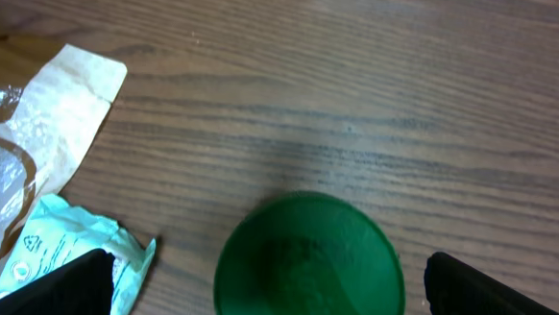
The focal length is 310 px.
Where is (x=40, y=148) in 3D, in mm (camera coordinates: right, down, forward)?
(-145, -6, 186)

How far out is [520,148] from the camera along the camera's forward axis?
0.625 ft

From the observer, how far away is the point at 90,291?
3.29 inches

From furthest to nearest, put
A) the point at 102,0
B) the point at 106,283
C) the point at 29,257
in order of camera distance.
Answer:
the point at 102,0 → the point at 29,257 → the point at 106,283

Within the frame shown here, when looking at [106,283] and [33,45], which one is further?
[33,45]

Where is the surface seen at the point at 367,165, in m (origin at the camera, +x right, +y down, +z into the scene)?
(0.054, 0.005, 0.192)

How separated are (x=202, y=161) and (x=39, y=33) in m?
0.145

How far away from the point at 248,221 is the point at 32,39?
7.87 inches

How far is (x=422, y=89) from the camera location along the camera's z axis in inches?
7.73

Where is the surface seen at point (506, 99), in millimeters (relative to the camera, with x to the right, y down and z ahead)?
(143, -37, 194)

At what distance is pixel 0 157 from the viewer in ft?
0.593

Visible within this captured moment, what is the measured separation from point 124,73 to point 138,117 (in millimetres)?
32

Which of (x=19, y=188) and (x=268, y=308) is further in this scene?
(x=19, y=188)

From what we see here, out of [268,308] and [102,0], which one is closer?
[268,308]

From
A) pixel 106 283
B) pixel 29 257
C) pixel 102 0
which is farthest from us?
pixel 102 0

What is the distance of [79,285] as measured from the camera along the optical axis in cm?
7.8

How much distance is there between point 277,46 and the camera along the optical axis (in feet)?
0.663

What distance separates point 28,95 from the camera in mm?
182

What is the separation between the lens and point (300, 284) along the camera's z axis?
0.106 m

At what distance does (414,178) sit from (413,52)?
81 mm

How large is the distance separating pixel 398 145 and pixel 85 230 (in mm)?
195

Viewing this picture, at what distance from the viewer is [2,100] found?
178mm

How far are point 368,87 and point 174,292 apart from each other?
0.573ft
